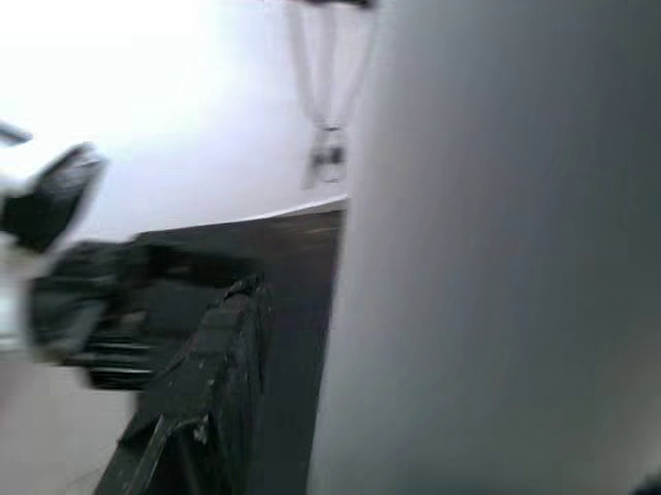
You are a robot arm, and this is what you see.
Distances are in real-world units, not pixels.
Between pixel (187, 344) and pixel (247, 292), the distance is 2.0 cm.
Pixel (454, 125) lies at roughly 8.9 cm from the camera.
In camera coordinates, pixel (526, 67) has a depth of 8.5 cm.
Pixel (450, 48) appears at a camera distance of 8.9 cm.
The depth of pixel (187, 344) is 8.2 cm.
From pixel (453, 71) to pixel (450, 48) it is 0.5 cm.
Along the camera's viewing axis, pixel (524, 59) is 8.4 cm out.
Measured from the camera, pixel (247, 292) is 9.8 cm away.
